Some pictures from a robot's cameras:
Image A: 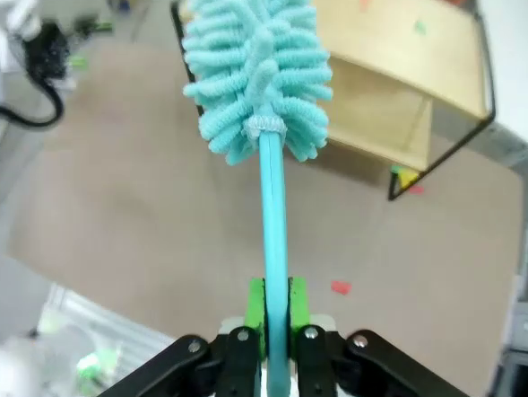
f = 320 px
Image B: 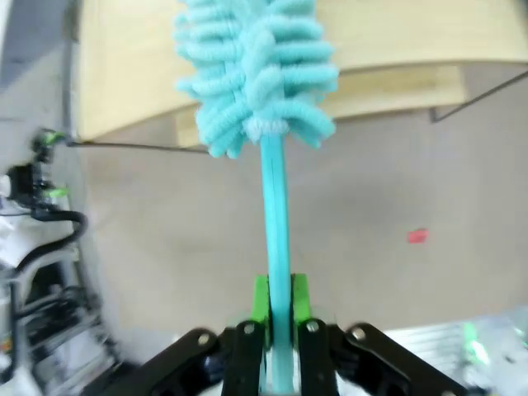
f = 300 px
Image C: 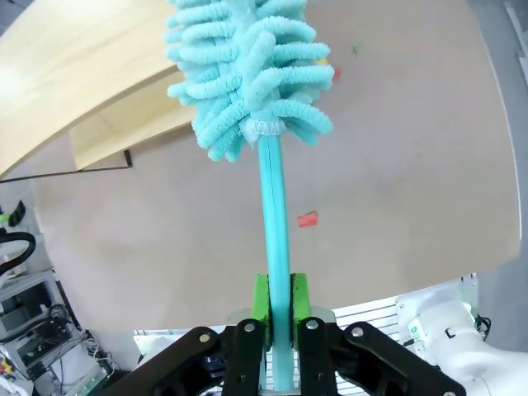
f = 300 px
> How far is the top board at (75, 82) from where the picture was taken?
Looks like 22.3 cm.
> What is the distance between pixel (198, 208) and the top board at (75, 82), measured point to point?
About 38.8 cm.
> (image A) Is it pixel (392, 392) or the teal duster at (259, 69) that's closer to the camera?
Pixel (392, 392), it seems.
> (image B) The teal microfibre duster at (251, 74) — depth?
Looks like 11.6 cm.
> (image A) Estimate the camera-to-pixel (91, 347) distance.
Its depth is about 65.1 cm.
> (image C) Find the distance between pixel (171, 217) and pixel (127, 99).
About 27.4 cm, straight-line.
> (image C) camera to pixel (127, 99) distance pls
I'd say 40.9 cm.
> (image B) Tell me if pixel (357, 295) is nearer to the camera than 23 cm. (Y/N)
N
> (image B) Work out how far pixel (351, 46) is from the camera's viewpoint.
Its depth is about 16.8 cm.
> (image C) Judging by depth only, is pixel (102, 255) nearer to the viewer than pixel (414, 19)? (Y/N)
N
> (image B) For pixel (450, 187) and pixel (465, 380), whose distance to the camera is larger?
I'd go with pixel (465, 380).
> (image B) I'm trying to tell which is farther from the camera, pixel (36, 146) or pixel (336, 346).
I'd go with pixel (36, 146).
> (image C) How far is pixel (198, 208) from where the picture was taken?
58.9 cm, roughly.
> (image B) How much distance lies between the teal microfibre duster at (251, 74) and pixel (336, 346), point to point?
It comes to 11.2 cm.
